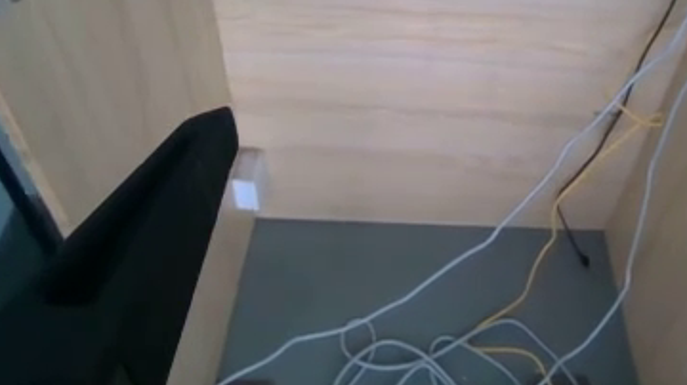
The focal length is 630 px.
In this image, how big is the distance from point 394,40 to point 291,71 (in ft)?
0.626

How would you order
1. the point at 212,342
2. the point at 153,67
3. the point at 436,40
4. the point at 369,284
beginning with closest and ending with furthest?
the point at 153,67 < the point at 436,40 < the point at 212,342 < the point at 369,284

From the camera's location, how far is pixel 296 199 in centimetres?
136.4

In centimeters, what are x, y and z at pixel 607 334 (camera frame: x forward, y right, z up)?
(120.9, 52.6, -28.5)

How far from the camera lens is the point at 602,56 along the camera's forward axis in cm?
101.0

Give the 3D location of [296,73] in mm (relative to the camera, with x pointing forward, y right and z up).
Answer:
(1102, -77, 207)

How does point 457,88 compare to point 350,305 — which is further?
point 350,305

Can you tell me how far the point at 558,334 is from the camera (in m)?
1.218

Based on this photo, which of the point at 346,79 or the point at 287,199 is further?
the point at 287,199

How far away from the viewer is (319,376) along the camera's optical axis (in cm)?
121.4

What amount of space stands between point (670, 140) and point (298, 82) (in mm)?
663

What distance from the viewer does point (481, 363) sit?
1201 mm

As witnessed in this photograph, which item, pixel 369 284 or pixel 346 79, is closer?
pixel 346 79

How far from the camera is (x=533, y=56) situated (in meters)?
1.024

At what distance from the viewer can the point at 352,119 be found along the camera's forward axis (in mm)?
1172

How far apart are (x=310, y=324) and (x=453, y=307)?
28.5 centimetres

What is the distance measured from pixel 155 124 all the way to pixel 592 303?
0.913 metres

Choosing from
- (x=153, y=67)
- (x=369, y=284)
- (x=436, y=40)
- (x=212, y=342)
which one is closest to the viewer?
(x=153, y=67)

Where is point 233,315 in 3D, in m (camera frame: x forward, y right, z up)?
(1.293, -0.207, -0.239)

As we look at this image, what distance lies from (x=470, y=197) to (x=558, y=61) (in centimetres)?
38.2

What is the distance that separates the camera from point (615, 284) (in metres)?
1.262

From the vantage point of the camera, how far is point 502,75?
3.488 ft

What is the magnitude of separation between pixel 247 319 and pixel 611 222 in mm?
775
